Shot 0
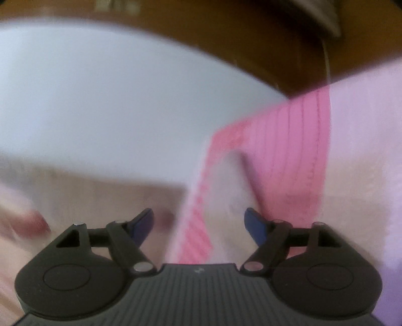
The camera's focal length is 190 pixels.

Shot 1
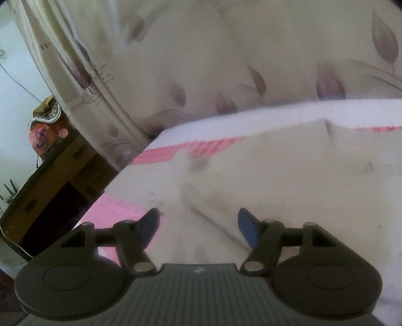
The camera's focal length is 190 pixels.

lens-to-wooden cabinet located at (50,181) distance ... 740 mm
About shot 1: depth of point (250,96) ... 380 mm
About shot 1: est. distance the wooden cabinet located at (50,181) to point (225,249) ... 980 mm
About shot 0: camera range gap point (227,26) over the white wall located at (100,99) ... 179 mm
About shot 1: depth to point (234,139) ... 354 mm
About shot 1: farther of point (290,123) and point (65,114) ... point (65,114)
